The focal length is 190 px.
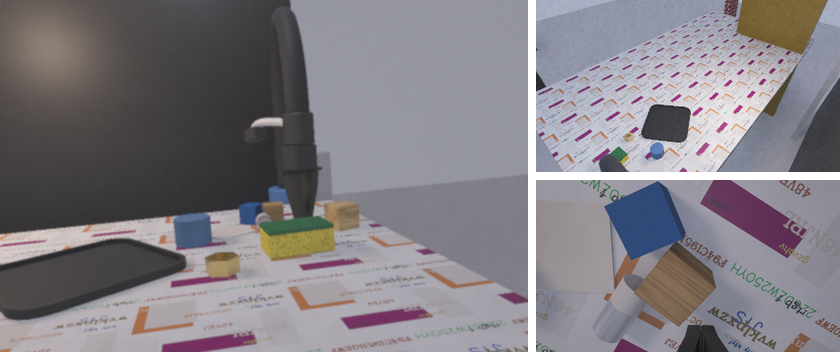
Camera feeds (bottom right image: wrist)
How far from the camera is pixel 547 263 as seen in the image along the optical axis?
15.8 cm

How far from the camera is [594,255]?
15.5cm

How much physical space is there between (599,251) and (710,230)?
89mm

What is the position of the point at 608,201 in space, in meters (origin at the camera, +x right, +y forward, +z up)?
(-0.059, 0.145, 0.048)

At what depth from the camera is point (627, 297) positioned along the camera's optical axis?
0.14 m

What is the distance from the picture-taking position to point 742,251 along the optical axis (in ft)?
0.49

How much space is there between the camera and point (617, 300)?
140 millimetres

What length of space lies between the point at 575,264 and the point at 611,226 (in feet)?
0.14

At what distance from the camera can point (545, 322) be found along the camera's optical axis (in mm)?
176

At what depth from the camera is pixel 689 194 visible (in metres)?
0.14

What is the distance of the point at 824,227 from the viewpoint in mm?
143

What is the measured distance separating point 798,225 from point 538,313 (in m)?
0.23

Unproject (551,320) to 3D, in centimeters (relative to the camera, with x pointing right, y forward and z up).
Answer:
(-12.3, 17.5, -4.9)

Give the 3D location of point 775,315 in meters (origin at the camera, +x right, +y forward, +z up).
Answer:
(0.073, 0.164, -0.042)

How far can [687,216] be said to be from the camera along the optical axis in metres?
0.14
